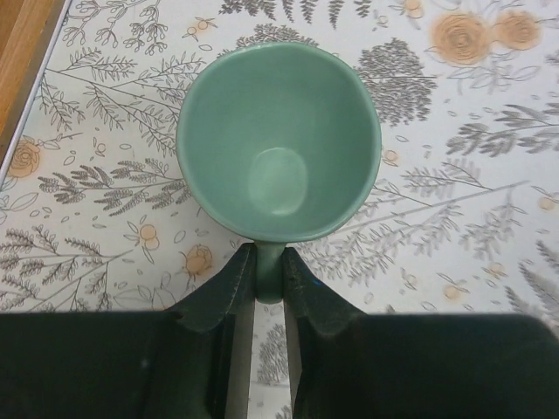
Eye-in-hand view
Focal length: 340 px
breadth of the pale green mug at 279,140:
87 millimeters.
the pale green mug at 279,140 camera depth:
191 millimeters.
